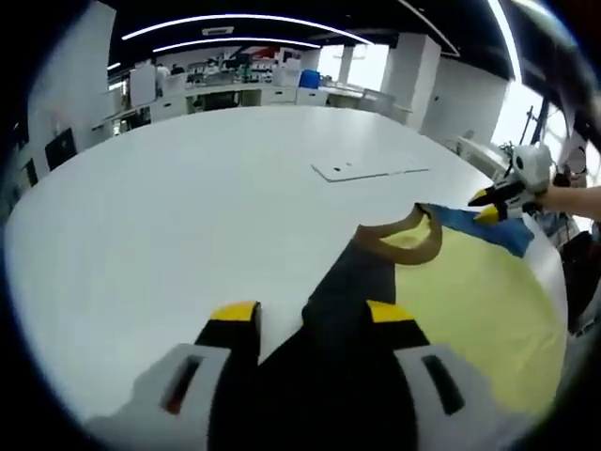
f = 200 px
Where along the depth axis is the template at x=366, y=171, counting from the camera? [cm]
32.2 cm, roughly.
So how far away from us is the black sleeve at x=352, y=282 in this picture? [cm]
That's 15.4 cm.
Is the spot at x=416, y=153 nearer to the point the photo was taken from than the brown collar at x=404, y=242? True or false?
False
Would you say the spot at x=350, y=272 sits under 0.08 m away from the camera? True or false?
False
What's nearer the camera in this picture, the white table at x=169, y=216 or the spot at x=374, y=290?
The spot at x=374, y=290 sits closer.
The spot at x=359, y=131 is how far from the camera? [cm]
Looks like 54.5 cm.
